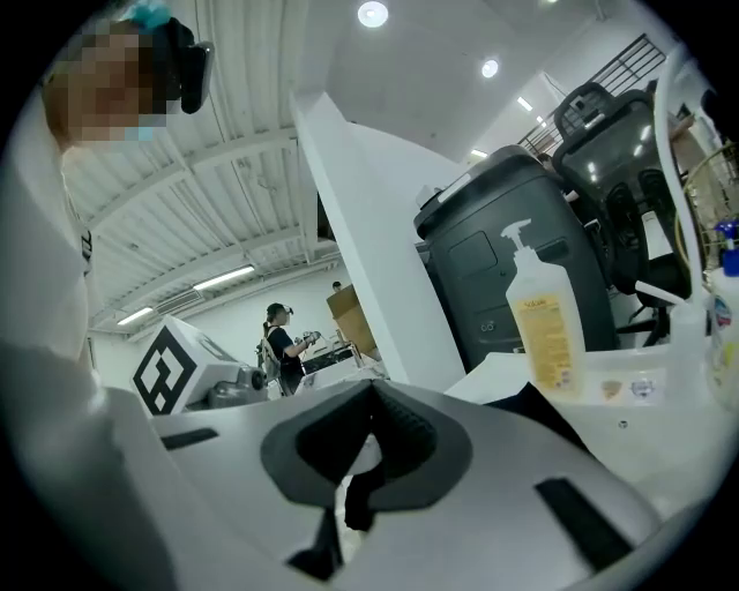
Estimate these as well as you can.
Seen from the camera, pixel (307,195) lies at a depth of 198 cm.
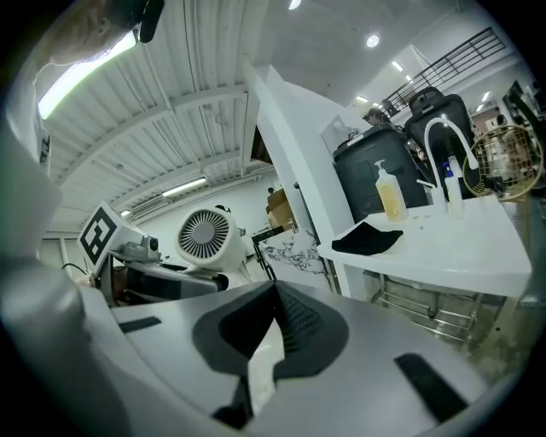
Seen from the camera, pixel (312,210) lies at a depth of 103 cm.
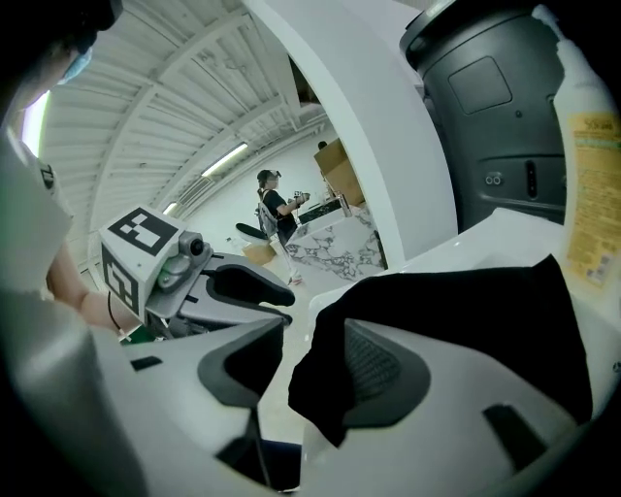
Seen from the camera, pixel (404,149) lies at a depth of 33 cm.
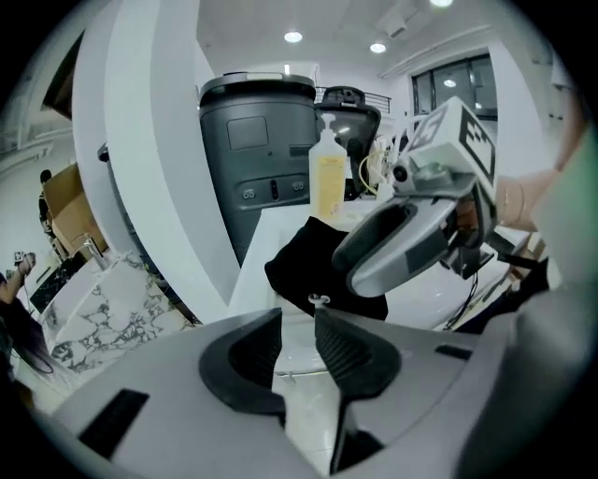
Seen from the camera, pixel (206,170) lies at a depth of 44 cm.
